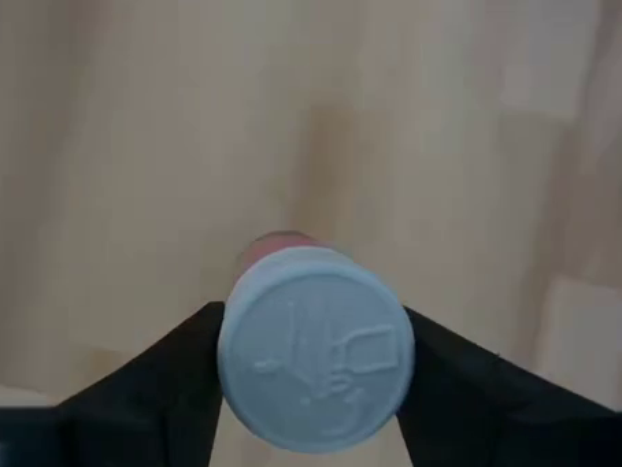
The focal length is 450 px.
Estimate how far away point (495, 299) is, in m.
0.230
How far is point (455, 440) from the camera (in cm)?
7.2
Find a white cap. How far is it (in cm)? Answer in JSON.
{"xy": [315, 347], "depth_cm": 8.6}
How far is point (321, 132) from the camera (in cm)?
22.2
